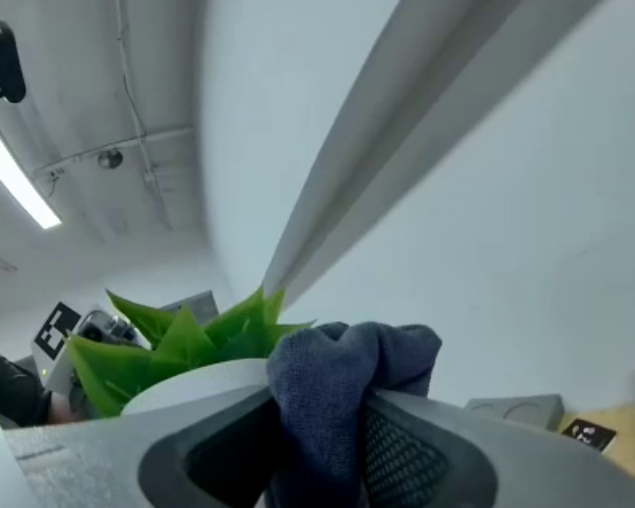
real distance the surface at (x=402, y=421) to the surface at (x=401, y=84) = 54 centimeters.
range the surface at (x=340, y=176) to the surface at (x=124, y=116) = 196 centimeters.
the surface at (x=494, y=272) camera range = 41 centimeters.
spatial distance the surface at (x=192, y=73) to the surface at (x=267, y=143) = 146 centimeters.
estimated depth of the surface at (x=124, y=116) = 147 centimeters.
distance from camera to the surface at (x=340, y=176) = 65 centimeters.
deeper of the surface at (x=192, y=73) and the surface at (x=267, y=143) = The surface at (x=192, y=73).
